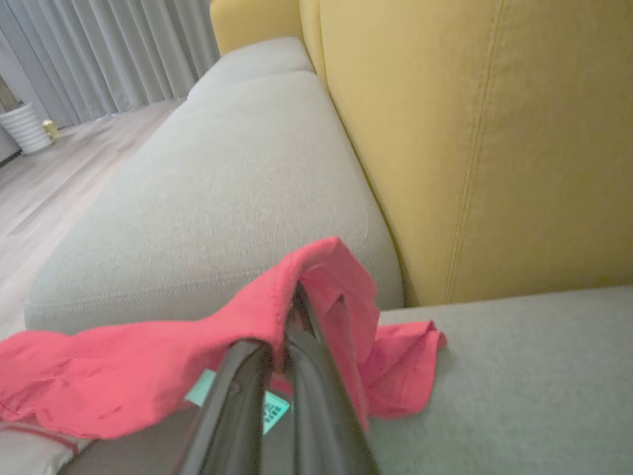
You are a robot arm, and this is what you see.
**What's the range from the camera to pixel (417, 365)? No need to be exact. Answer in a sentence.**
Looking through the camera, pixel (417, 365) is about 23 cm away.

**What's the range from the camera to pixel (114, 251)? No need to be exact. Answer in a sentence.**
Looking through the camera, pixel (114, 251) is about 44 cm away.

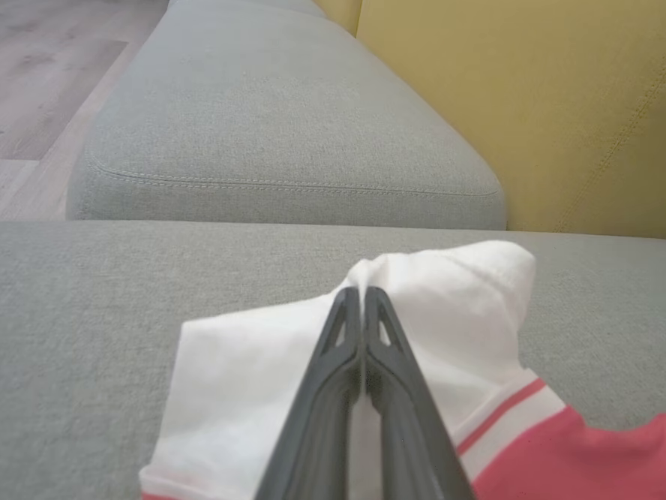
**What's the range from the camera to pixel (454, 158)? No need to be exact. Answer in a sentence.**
Looking through the camera, pixel (454, 158) is about 52 cm away.

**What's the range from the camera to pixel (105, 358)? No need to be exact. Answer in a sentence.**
Looking through the camera, pixel (105, 358) is about 17 cm away.

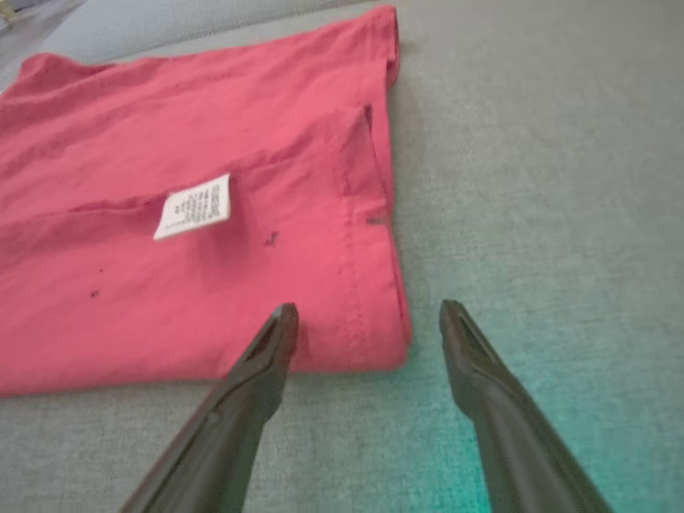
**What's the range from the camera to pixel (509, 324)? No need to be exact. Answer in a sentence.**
Looking through the camera, pixel (509, 324) is about 11 cm away.

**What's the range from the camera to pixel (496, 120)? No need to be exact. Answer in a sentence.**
Looking through the camera, pixel (496, 120) is about 17 cm away.

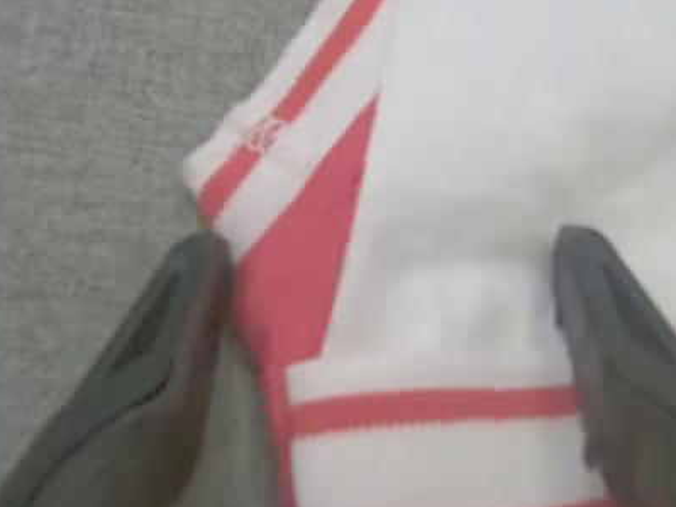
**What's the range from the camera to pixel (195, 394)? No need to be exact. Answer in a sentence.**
Looking through the camera, pixel (195, 394) is about 9 cm away.

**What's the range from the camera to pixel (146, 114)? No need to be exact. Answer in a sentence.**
Looking through the camera, pixel (146, 114) is about 11 cm away.

